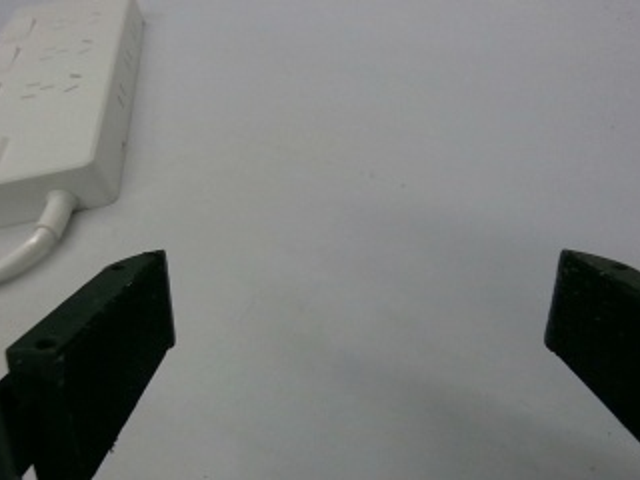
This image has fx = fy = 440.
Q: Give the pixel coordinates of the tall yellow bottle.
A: I don't see any tall yellow bottle in this image.
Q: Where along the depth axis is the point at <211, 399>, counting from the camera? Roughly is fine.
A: 14 centimeters.
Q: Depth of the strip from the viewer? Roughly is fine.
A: 23 centimeters.
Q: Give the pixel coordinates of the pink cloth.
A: No pink cloth in view, so I can't say.
